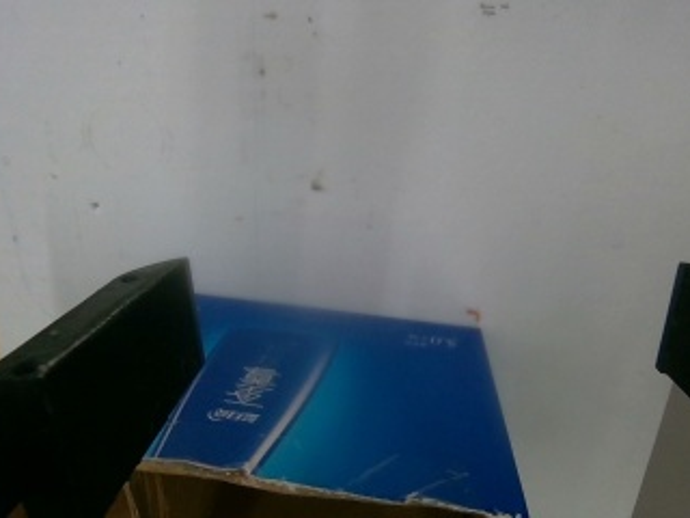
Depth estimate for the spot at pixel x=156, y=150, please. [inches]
12 in
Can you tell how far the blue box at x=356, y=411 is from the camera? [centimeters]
22 cm
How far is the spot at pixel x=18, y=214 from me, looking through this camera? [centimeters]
34 cm
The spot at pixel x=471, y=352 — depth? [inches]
11 in
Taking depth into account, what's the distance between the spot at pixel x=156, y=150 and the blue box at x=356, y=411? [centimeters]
21 cm
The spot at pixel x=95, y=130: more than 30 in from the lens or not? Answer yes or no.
no
